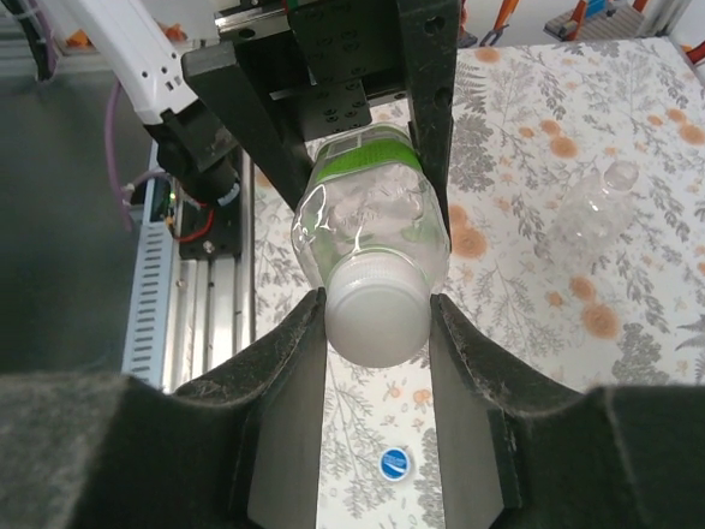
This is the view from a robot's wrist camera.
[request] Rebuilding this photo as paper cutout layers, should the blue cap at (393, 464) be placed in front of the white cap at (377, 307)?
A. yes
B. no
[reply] B
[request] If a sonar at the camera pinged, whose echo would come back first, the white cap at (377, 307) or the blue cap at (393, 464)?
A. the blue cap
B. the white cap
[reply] B
